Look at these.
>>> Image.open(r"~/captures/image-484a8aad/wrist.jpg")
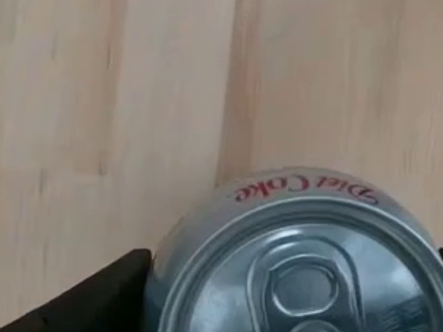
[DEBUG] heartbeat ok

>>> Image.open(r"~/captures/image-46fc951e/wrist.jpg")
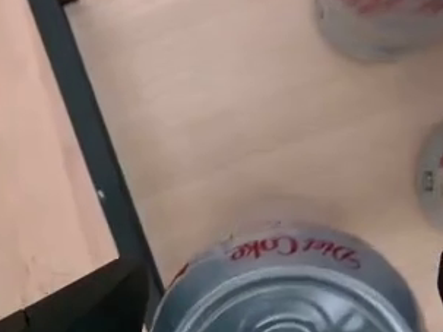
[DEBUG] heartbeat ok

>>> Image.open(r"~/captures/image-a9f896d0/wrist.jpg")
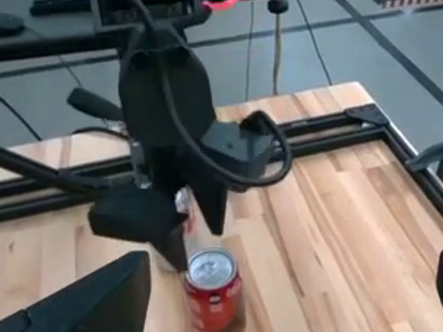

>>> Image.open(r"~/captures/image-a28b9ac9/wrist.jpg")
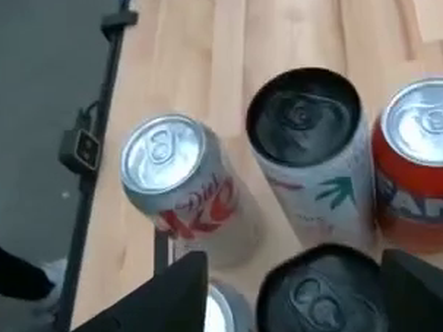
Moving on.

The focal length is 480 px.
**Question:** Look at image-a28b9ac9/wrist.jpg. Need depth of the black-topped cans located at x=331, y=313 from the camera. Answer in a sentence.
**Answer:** The range from the camera to the black-topped cans located at x=331, y=313 is 17.3 centimetres.

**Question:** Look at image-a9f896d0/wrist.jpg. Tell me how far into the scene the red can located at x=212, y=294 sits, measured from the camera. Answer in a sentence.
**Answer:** The red can located at x=212, y=294 has a depth from the camera of 48.3 centimetres.

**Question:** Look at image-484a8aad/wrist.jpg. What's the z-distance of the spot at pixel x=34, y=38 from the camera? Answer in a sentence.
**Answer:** From where the picture was taken, the spot at pixel x=34, y=38 is about 20.8 centimetres away.

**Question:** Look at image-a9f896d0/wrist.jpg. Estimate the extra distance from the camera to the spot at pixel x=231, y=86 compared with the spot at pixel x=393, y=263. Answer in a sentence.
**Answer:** Compared with the spot at pixel x=393, y=263, the spot at pixel x=231, y=86 is farther from the lens by 190.0 centimetres.

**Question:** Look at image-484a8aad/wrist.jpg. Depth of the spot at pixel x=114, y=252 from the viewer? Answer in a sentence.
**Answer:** The estimated depth of the spot at pixel x=114, y=252 from the camera is 20.0 centimetres.

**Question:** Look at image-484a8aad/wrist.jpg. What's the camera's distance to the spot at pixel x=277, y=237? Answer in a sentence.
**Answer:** The distance between the camera and the spot at pixel x=277, y=237 comes out to 8.1 centimetres.

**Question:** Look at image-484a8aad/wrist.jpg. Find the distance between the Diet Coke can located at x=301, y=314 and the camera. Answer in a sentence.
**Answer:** The scene depth at the Diet Coke can located at x=301, y=314 is 8.1 centimetres.

